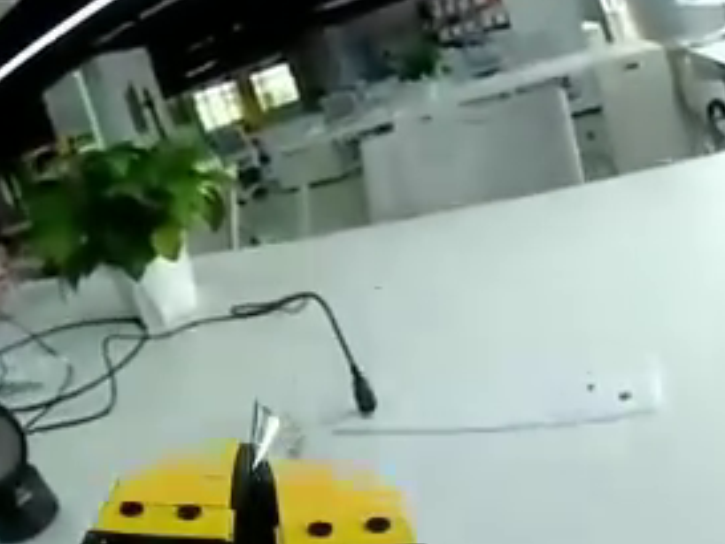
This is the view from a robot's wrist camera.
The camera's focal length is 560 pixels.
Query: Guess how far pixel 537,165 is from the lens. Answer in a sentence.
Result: Pixel 537,165 is at a depth of 0.997 metres.
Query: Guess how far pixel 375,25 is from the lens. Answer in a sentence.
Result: Pixel 375,25 is at a depth of 5.145 metres.
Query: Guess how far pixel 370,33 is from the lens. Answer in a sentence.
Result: Pixel 370,33 is at a depth of 5.169 metres.
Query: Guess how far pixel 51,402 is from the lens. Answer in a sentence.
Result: Pixel 51,402 is at a depth of 0.694 metres.
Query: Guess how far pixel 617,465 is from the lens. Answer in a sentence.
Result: Pixel 617,465 is at a depth of 0.349 metres.
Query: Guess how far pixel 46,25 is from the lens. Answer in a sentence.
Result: Pixel 46,25 is at a depth of 3.996 metres.
